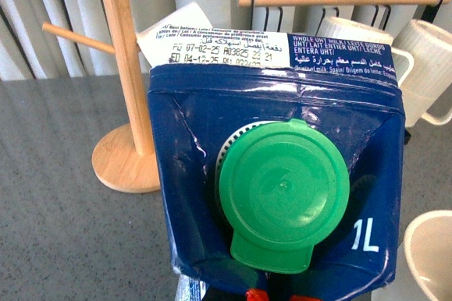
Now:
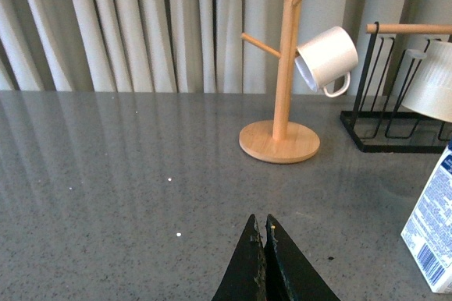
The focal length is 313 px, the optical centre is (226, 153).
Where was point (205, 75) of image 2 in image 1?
[64, 56]
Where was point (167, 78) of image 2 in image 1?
[12, 65]
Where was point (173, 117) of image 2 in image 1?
[16, 123]
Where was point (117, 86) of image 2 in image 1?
out of view
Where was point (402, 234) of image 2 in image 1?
out of view
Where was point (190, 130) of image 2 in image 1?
[33, 145]
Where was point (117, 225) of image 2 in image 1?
out of view
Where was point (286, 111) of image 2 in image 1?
[145, 120]
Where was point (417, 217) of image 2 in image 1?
hidden
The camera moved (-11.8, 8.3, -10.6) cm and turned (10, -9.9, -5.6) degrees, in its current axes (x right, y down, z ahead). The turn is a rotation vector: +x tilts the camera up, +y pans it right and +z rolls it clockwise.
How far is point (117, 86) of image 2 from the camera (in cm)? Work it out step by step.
Match in image 1: out of view, so can't triangulate
Estimated depth: about 69.8 cm
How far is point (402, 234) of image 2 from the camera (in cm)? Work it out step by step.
Match in image 1: out of view, so can't triangulate
Estimated depth: about 32.8 cm
